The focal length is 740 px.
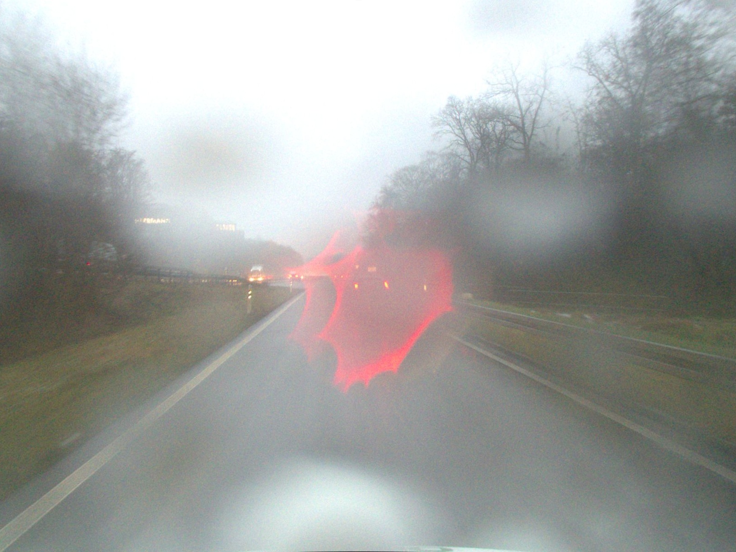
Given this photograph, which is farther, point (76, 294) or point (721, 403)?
point (76, 294)

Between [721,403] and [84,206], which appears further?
[84,206]

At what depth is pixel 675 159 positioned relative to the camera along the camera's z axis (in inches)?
1387

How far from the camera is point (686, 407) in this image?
27.3 feet

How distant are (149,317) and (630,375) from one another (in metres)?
18.0

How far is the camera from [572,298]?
37.8 meters

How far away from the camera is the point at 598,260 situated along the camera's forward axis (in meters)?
39.4

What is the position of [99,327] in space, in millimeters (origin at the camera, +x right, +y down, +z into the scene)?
(-8180, 1485, 22510)

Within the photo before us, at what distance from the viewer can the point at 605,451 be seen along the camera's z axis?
21.5ft

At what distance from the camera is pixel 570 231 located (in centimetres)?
4192

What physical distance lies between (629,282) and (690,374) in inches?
1211

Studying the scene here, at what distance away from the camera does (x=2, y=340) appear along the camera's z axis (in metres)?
16.3

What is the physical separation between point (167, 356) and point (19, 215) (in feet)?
20.5

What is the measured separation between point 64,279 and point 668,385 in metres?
16.0

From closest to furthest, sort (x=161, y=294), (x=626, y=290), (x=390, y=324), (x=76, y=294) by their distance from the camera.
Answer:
1. (x=76, y=294)
2. (x=390, y=324)
3. (x=161, y=294)
4. (x=626, y=290)

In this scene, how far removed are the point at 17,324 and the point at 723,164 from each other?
21549mm

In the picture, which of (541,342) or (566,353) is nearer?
(566,353)

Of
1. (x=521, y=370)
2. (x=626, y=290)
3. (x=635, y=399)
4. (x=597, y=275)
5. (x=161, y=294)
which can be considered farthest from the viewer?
(x=597, y=275)

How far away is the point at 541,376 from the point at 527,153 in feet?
188

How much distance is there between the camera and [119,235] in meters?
22.8

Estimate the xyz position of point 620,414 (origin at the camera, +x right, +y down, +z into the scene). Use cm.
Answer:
(283, 148, 839)

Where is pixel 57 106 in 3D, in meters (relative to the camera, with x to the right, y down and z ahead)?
(-7.44, -3.88, 17.66)

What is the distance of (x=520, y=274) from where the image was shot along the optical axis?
129ft
